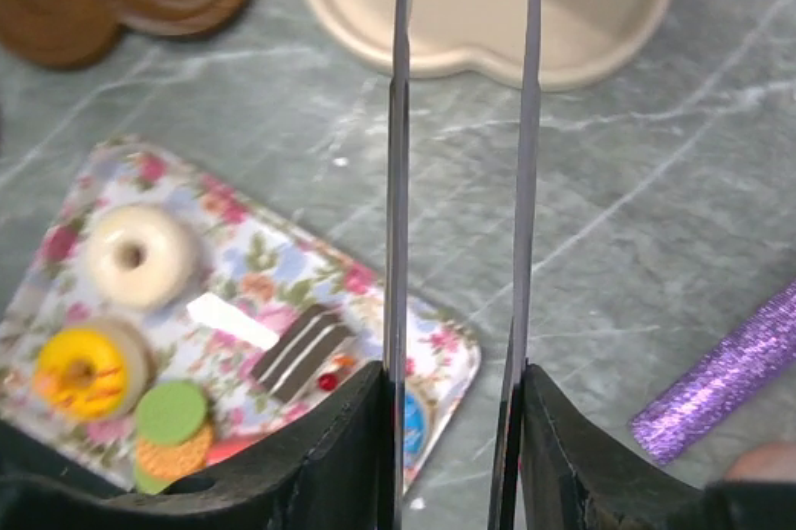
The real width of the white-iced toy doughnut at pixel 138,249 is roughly 6.8 centimetres.
